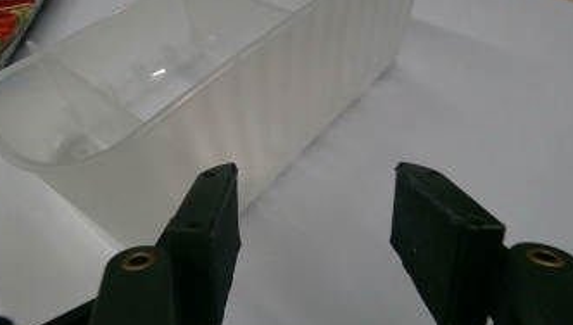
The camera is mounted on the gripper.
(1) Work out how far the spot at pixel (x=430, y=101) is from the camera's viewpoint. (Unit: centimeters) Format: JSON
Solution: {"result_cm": 24.5}
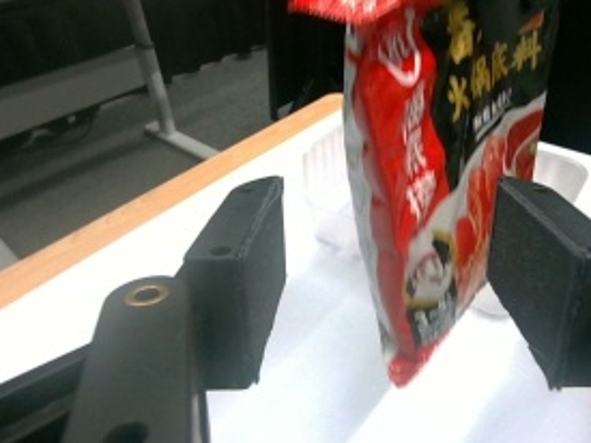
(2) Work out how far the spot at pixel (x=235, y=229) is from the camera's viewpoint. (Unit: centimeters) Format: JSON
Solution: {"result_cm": 8.9}
